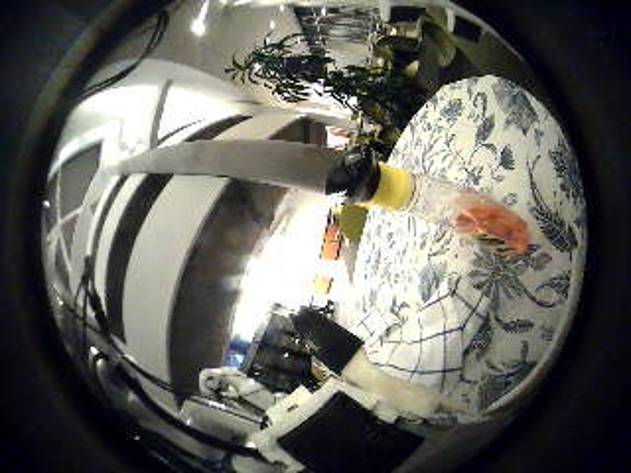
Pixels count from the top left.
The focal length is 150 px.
Where along the depth axis is the spot at pixel (353, 284), counting from the camera? Give it in centimeters. Number only.
75
Estimate the depth separation of the spot at pixel (229, 215) relative to the spot at pixel (251, 140). Give it in centimeters. Number only.
39
Of the spot at pixel (225, 300) and the spot at pixel (273, 109), which sits deeper in the scene?
spot at pixel (273, 109)
What is the depth value of the spot at pixel (280, 170)? Give it in centimeters. Number only.
178
